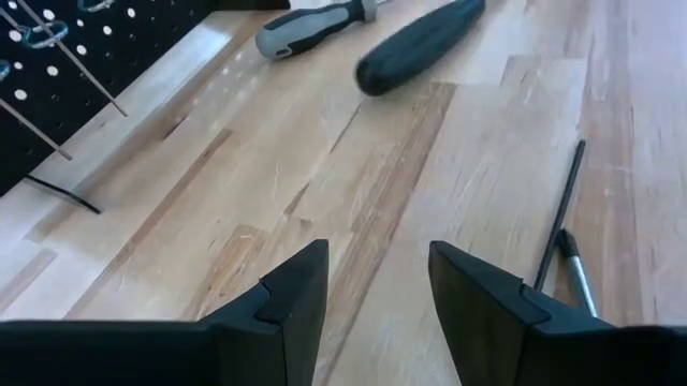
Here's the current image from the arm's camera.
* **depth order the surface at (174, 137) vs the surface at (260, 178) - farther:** the surface at (174, 137)
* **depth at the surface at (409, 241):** 165 mm
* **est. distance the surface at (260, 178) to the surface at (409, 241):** 102 mm
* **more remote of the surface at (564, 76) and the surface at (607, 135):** the surface at (564, 76)
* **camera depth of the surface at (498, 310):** 65 mm
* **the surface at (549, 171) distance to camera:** 169 mm
